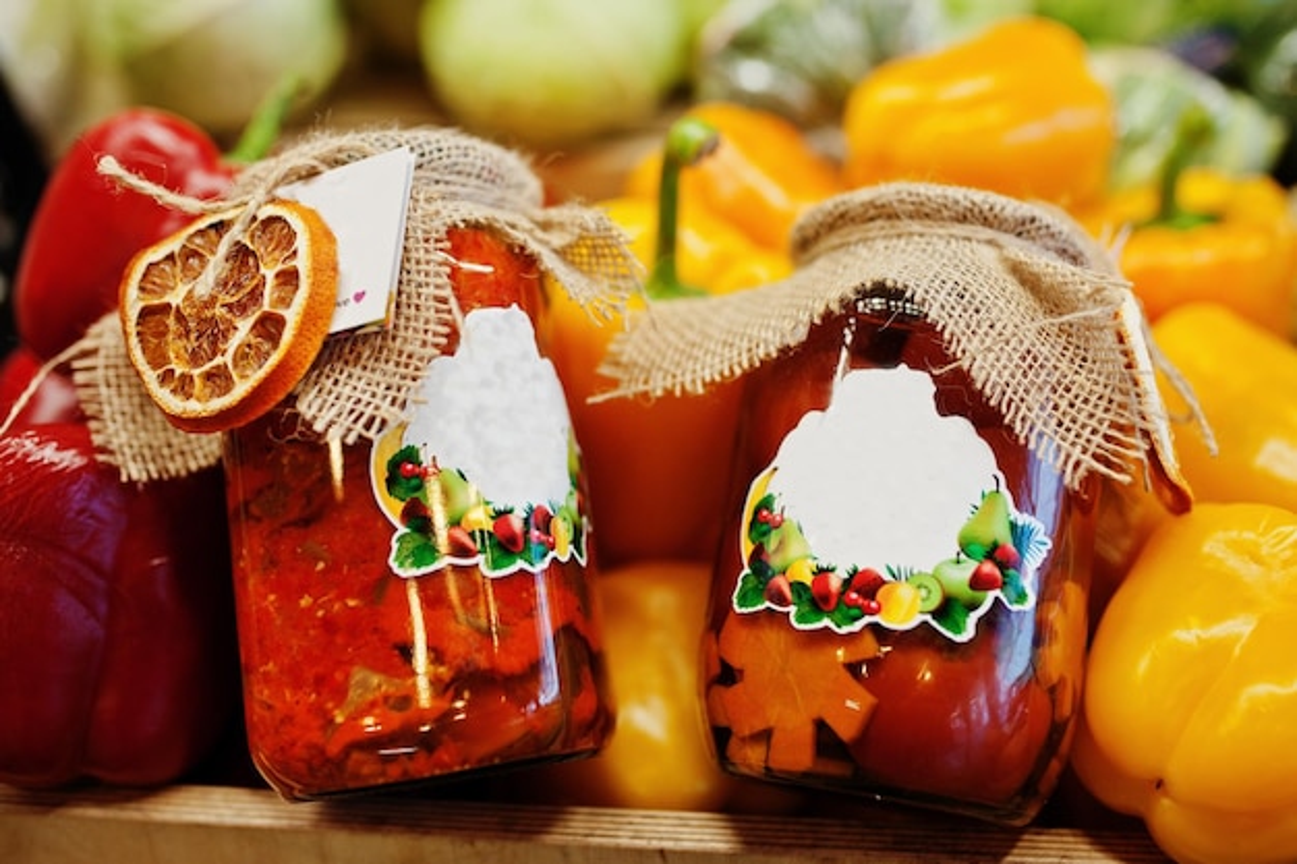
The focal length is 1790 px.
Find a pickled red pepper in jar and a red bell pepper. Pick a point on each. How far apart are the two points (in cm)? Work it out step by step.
Pickled red pepper in jar: pixel (419, 492), depth ≈ 39.5 cm
Red bell pepper: pixel (119, 216), depth ≈ 50.9 cm
Difference in the image plane ≈ 12.5 cm
Depth difference = 50.9 - 39.5 = 11.4 cm
Distance = √(difference in the image plane² + depth difference²) = √(12.5² + 11.4²) = 16.9 cm
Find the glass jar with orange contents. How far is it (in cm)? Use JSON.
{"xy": [912, 496], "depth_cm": 39.2}
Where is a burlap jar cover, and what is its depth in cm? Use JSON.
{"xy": [976, 307], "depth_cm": 41.0}
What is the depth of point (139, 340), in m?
0.404
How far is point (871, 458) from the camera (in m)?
0.396
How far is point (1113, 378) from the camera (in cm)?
41.3
